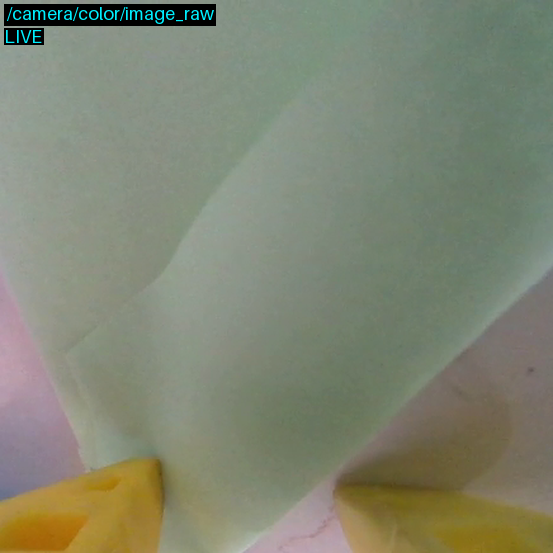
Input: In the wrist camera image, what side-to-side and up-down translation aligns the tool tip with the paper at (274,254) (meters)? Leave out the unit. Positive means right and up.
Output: +0.001, +0.053
